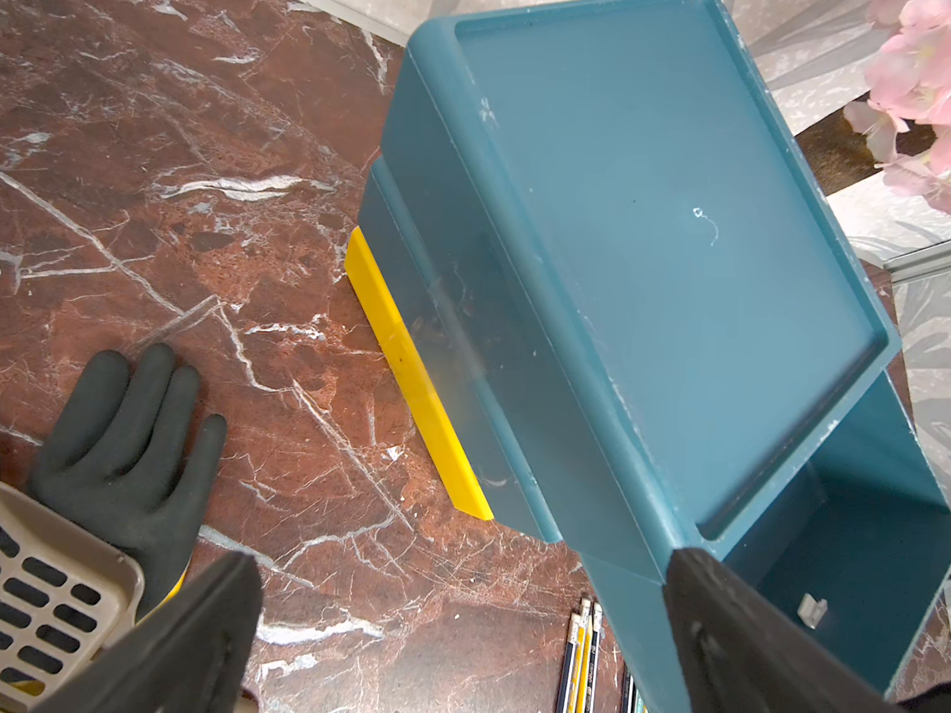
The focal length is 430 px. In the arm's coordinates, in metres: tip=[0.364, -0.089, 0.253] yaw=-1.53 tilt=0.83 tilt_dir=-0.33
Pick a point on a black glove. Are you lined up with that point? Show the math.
Black glove: at (107, 473)
Going straight down, the gripper lands at: (337, 498)
Error right in the image ≈ -0.134 m
Error up in the image ≈ 0.017 m
Image right, in the arm's axes = (cos(yaw), sin(yaw)) = (cos(-1.53), sin(-1.53)) = (0.041, -0.999)
Image up, in the arm's axes = (-sin(yaw), cos(yaw)) = (0.999, 0.041)
Move = error right · image right + error up · image up = -0.134 · (0.041, -0.999) + 0.017 · (0.999, 0.041) = (0.011, 0.135) m
Goal = tip + move = (0.364, -0.089) + (0.011, 0.135) = (0.375, 0.046) m
Distance to move = √(0.011² + 0.135²) = 0.135 m
Lined up (within 0.02 m)? 0.135 ≥ 0.02, so no
